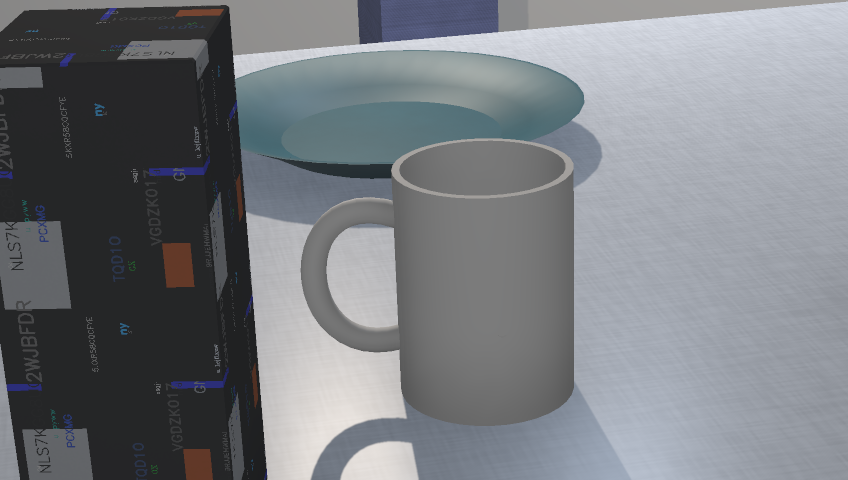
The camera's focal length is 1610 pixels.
I'd like to know how much farther the spot at pixel <791, 289> is than the mug at <469, 279> from where the camera is. [cm] Roughly is fine. Spell it out. Answer: thirteen centimetres
How far is the spot at pixel <271, 436> from where the picture was taken? [cm] Roughly is fine. Spell it out. Answer: sixty-one centimetres
Work out which of the plate at <395, 106> and the spot at pixel <0, 412> is closer to the camera. Answer: the spot at pixel <0, 412>
Give me the direct distance from the plate at <395, 106> to the mug at <469, 279>. [cm] Roughly is fine. Spell it out. Answer: forty-one centimetres
is the spot at pixel <155, 343> nearer to camera compared to the spot at pixel <510, 63>
(Y/N) Answer: Y
How far is the spot at pixel <155, 343> away from the spot at pixel <309, 96>? [cm] Roughly is fine. Spell it out. Answer: fifty-two centimetres
the depth at the spot at pixel <207, 421>? [cm] Roughly is fine. Spell it out. Answer: forty-nine centimetres
From where this photo was taken, how far away is the spot at pixel <309, 96>? [cm] Roughly is fine. Spell it out. Answer: ninety-nine centimetres
